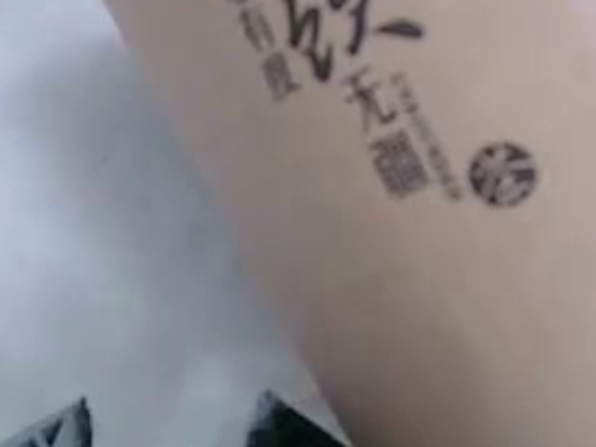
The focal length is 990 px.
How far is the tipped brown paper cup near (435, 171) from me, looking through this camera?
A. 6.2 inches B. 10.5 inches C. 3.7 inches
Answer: C
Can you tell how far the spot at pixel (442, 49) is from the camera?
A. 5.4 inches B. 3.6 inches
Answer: B
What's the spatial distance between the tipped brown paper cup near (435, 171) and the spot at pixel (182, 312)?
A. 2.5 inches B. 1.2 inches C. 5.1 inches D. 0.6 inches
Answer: A
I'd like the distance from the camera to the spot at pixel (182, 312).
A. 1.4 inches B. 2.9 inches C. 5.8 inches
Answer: C
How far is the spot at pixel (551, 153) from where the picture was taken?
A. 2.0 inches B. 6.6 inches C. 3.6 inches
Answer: C
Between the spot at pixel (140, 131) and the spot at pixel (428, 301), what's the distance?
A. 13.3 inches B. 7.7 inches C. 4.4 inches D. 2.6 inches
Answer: D
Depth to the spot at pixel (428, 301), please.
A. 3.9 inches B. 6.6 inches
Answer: A
